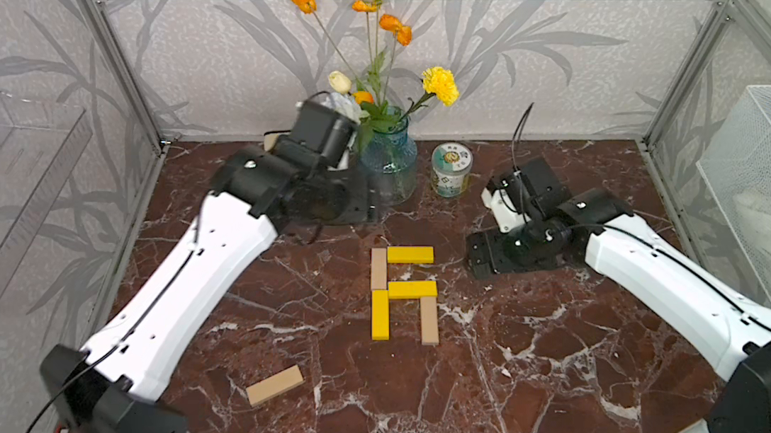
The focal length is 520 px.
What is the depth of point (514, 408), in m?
0.851
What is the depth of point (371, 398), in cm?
85.8
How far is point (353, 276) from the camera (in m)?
1.007
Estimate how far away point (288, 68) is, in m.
1.128
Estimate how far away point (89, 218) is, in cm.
101.7
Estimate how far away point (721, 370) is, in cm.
46.8
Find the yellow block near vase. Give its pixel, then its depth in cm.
(394, 255), 103.2 cm
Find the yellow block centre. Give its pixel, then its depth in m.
(399, 289), 0.977 m
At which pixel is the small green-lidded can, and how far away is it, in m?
(451, 161), 1.079 m
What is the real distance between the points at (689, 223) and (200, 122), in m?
1.134
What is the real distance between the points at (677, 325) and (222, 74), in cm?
97.2
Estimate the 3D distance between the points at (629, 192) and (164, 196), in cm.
101.8
